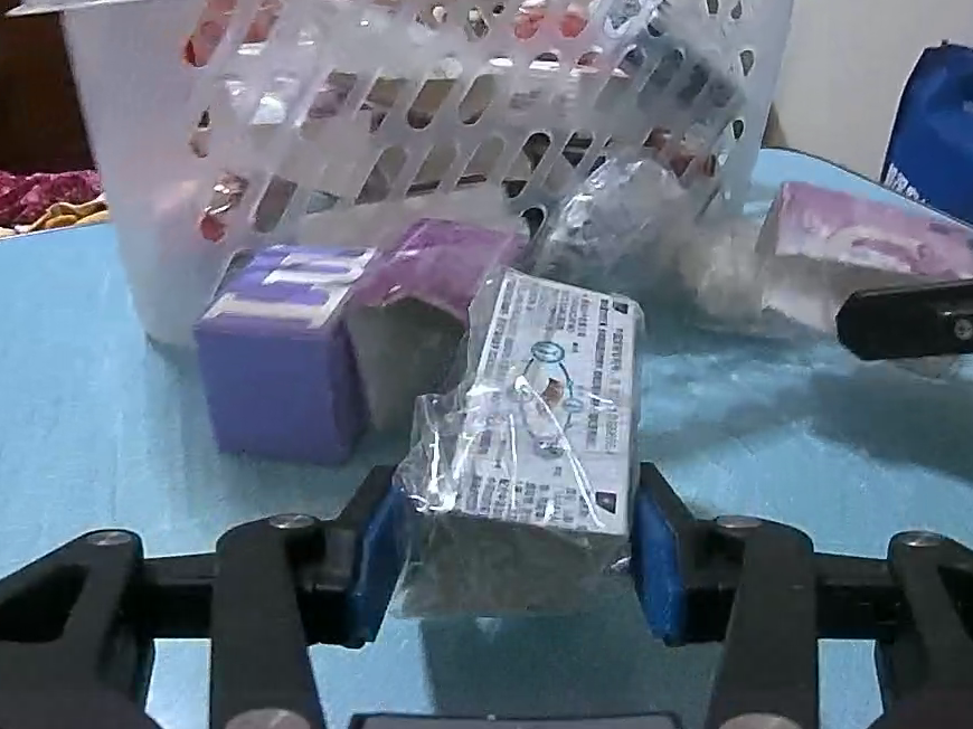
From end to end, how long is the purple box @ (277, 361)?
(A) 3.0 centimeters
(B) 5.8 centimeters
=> B
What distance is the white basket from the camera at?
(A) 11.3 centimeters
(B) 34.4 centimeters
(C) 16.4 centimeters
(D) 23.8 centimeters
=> D
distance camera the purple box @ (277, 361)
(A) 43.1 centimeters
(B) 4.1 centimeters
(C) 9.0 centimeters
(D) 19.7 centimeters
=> D
